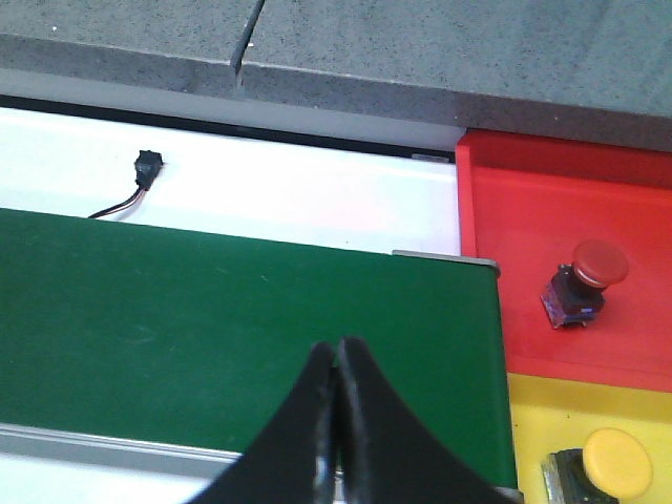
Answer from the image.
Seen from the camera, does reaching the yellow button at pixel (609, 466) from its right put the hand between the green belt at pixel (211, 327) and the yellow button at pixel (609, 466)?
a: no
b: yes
a
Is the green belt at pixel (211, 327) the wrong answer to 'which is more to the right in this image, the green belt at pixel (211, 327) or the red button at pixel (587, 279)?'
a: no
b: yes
b
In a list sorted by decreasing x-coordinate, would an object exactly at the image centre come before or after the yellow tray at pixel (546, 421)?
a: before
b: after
b
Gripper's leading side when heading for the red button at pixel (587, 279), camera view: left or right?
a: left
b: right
b
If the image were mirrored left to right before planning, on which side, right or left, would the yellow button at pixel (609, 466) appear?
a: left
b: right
a
